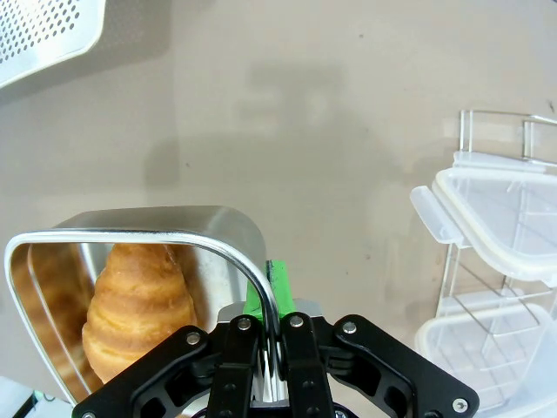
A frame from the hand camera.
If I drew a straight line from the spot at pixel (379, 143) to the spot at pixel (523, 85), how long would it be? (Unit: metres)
0.195 metres
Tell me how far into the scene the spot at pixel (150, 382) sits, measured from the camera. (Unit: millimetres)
80 millimetres
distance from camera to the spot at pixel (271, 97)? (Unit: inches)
10.6 inches
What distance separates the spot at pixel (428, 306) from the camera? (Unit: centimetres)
31.2 centimetres
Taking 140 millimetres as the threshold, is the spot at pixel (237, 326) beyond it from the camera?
Nope
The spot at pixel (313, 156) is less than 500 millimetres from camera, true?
Yep
